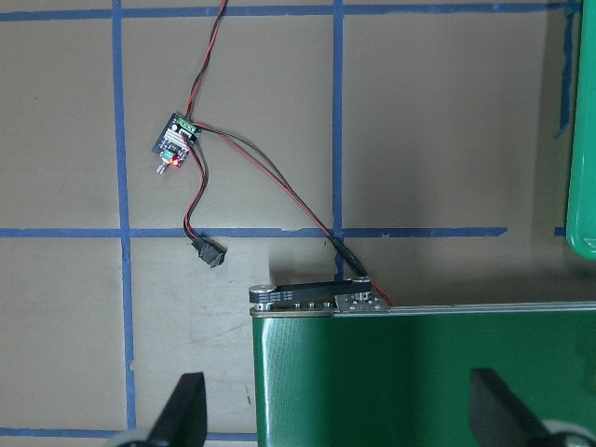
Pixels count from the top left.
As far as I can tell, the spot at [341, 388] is 41.8 centimetres from the camera.
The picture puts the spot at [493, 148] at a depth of 46.8 centimetres.
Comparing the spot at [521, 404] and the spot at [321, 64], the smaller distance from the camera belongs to the spot at [521, 404].
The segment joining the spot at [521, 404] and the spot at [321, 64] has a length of 41.4 centimetres.
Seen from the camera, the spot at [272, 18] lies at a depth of 46.3 centimetres.
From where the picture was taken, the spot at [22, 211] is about 48.8 centimetres away.
